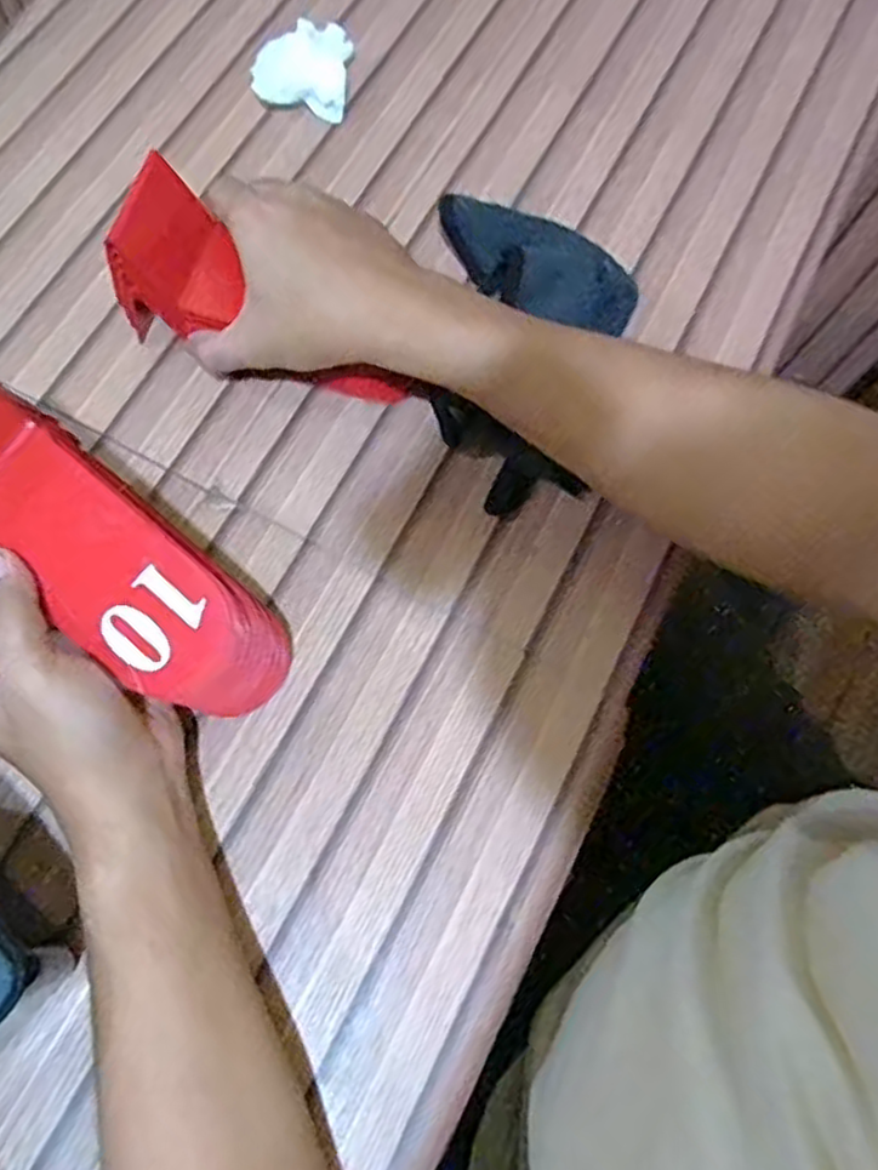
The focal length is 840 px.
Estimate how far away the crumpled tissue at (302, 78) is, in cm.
54.5
